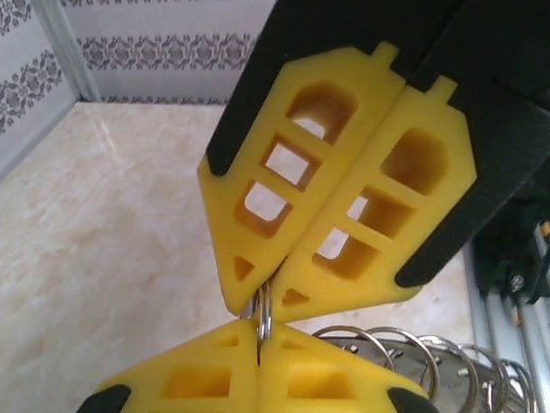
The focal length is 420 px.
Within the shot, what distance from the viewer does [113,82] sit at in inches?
34.28

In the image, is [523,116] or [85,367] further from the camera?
[85,367]

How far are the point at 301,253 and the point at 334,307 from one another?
1.4 centimetres

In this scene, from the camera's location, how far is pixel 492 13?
0.215 feet

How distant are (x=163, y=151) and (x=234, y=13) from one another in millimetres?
273

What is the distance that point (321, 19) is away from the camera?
7.1cm

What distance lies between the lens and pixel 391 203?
0.086 metres

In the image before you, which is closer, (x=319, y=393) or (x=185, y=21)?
(x=319, y=393)

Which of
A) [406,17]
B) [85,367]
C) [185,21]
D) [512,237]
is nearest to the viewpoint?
[406,17]

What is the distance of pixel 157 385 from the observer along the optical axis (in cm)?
6.6

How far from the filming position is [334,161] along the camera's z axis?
0.078 meters

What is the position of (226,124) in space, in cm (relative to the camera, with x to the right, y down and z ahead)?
(-1.0, -1.6, 8.0)

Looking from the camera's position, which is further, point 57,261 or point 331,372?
point 57,261

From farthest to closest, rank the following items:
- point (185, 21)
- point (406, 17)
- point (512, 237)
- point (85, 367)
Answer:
point (185, 21) → point (512, 237) → point (85, 367) → point (406, 17)

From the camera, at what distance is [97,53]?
82.7 centimetres

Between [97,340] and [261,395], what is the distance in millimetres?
447

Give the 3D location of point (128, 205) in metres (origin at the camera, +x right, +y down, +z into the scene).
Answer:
(-0.215, -0.001, 0.598)

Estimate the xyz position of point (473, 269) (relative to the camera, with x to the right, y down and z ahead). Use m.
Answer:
(0.222, 0.070, 0.474)

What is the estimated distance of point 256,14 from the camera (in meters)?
0.704

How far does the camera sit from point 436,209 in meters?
0.078

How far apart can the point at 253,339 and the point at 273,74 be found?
5.1cm

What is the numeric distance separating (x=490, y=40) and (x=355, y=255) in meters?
0.048

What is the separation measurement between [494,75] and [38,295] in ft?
1.827
